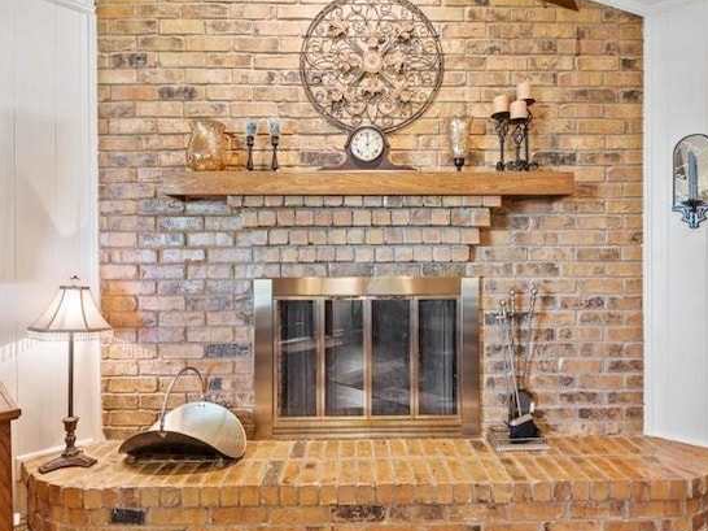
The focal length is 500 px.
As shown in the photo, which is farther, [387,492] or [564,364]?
[564,364]

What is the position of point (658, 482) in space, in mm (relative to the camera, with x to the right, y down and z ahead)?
(1239, 882, 1972)

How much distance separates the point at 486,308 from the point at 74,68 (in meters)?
2.34

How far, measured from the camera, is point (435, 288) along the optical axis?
2497 millimetres

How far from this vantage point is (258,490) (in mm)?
1976

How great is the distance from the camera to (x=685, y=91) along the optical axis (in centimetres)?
239

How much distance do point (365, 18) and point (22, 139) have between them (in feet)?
5.60

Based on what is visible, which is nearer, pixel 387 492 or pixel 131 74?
pixel 387 492

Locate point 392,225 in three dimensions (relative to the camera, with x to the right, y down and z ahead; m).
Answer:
(0.19, -0.19, 2.44)

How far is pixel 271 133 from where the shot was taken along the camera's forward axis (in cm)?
245

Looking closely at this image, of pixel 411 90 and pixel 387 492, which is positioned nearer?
pixel 387 492

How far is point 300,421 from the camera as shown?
250 centimetres

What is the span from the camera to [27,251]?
235cm

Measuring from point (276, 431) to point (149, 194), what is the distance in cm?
134

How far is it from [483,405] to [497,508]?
1.89ft

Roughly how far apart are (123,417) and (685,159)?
9.88ft

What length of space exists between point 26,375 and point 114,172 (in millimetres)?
1036

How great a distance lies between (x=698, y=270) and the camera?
2.34 meters

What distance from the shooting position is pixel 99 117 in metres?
2.53

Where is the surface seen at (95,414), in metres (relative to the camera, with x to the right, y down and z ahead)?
(-1.28, 0.74, 2.50)

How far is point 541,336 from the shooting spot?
2493 mm
